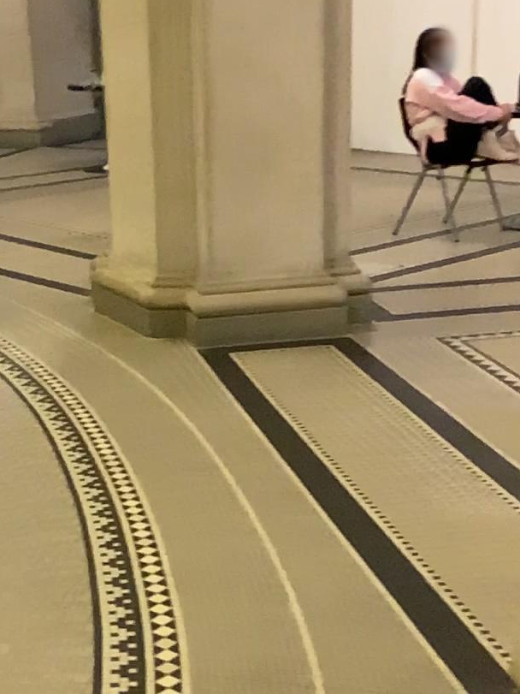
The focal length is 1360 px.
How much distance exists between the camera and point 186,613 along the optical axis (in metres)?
3.37

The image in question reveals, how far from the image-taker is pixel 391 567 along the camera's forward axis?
11.9 ft

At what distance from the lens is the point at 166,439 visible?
4.61 meters

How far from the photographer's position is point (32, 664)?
10.2 feet

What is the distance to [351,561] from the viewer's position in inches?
144
